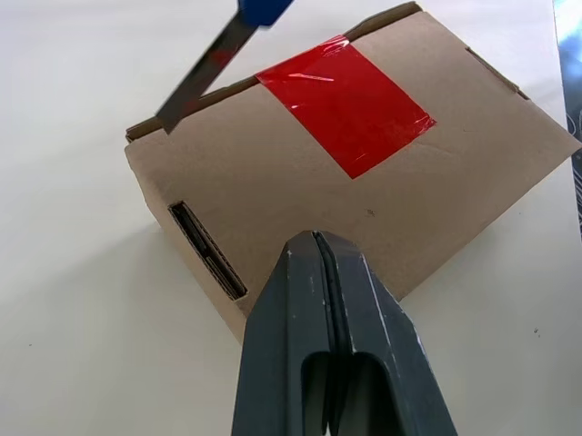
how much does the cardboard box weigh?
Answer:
Can't tell its weight from a photo.
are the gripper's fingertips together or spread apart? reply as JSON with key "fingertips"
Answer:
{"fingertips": "together"}
How far does the spot at pixel (375, 193) sit from the box seen at (382, 183)?
Answer:
0.005 metres
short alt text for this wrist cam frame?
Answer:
Gripper over a taped cardboard box
